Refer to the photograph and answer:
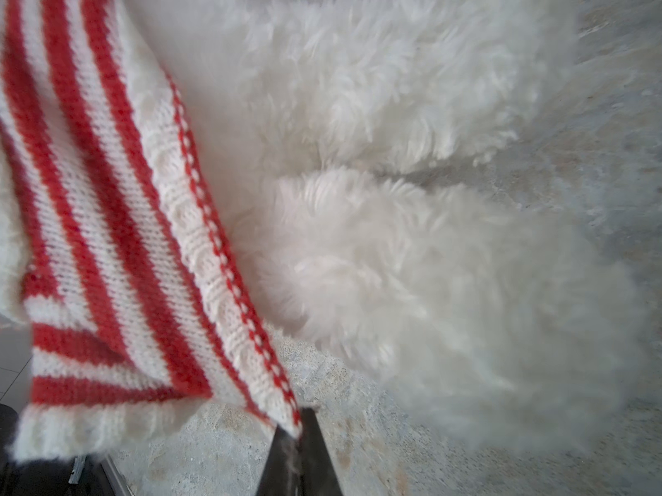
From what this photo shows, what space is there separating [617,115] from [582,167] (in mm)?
50

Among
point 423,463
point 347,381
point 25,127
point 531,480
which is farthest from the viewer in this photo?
point 347,381

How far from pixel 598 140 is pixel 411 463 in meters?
0.26

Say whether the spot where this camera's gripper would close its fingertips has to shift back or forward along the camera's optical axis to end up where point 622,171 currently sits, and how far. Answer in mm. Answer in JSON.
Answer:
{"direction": "forward", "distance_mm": 135}

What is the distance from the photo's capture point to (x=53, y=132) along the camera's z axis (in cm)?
6.7

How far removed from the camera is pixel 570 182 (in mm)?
236

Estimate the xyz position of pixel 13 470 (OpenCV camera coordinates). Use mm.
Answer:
(-330, 215, 230)

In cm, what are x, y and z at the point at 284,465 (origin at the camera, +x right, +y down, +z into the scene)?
(-1.2, 5.0, 6.4)

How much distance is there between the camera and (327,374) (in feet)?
0.76

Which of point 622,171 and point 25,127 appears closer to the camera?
point 25,127

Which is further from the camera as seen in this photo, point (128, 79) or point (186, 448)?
point (186, 448)

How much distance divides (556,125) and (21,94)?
339mm

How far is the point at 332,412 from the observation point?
21.2 centimetres

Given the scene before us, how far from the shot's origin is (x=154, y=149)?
0.07 m

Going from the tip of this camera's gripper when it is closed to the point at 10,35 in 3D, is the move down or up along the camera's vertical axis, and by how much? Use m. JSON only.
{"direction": "up", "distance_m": 0.111}

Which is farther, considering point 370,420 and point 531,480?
point 370,420

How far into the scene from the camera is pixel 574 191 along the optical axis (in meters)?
0.23

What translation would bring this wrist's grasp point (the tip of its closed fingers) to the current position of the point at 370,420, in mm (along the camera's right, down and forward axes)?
(41, 60, 110)

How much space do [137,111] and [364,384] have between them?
21.0 cm

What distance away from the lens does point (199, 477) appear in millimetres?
227

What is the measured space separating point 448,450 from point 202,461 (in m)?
0.21

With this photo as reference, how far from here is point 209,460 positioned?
0.763 ft

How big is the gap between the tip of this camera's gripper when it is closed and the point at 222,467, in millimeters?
200

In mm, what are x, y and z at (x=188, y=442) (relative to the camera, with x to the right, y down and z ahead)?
(-144, 183, 252)

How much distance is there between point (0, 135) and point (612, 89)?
1.235 feet

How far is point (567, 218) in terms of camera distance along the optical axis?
22.2cm

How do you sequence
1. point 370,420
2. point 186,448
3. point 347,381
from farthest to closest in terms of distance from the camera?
point 186,448 > point 347,381 > point 370,420
